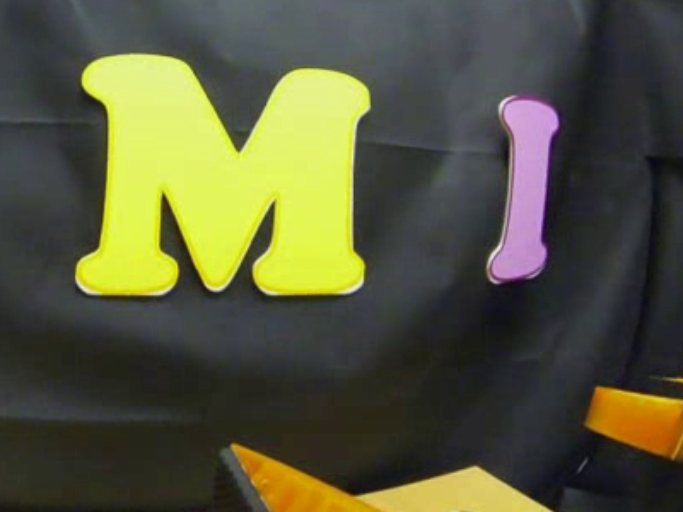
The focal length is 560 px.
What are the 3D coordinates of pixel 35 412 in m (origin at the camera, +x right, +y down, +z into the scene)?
(-0.320, 0.203, 0.506)

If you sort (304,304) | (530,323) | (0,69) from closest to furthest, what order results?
(0,69)
(304,304)
(530,323)

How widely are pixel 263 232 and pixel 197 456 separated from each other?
31.5 cm

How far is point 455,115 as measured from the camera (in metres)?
0.74

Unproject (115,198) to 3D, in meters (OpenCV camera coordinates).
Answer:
(-0.234, -0.069, 0.531)

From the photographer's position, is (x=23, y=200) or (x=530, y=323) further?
(x=530, y=323)

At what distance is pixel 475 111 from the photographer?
0.77 meters

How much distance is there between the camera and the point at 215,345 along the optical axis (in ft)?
1.97

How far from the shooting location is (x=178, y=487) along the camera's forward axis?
60.8cm

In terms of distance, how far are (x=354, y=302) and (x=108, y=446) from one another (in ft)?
1.16

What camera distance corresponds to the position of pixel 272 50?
1.995ft

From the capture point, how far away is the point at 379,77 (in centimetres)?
68.1

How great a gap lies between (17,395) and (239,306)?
27.4 centimetres

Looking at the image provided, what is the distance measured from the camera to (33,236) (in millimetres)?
492

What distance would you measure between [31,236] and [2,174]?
8.1 cm

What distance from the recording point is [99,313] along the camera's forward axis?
532mm

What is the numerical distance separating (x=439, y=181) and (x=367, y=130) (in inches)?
5.23

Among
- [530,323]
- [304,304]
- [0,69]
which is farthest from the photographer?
[530,323]

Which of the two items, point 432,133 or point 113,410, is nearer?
point 113,410

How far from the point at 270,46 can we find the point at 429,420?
612 millimetres

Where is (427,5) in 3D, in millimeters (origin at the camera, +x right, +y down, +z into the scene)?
(158, -390, 716)

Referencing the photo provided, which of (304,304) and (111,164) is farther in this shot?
(304,304)

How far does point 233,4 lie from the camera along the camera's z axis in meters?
0.58
